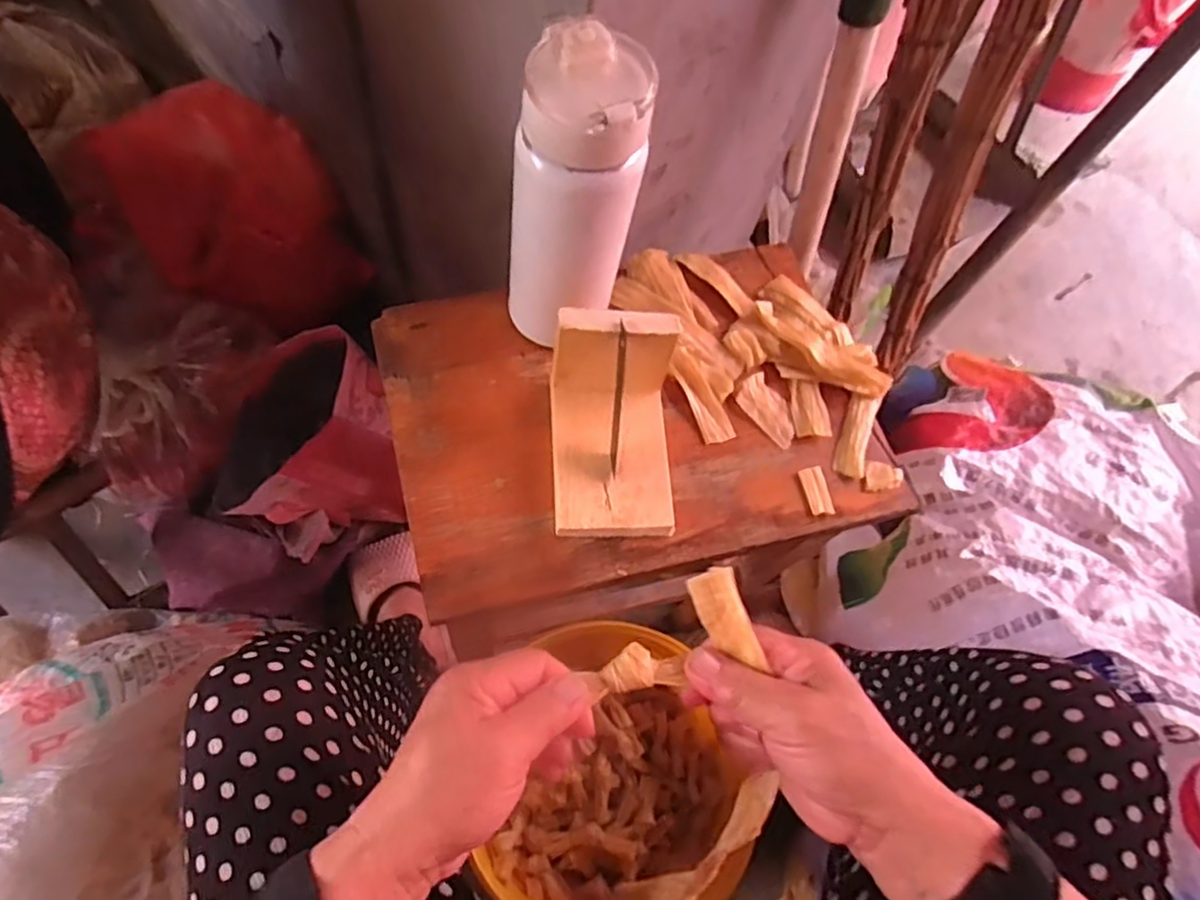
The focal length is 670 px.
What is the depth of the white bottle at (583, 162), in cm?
40.7
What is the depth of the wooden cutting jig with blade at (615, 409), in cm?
41.9
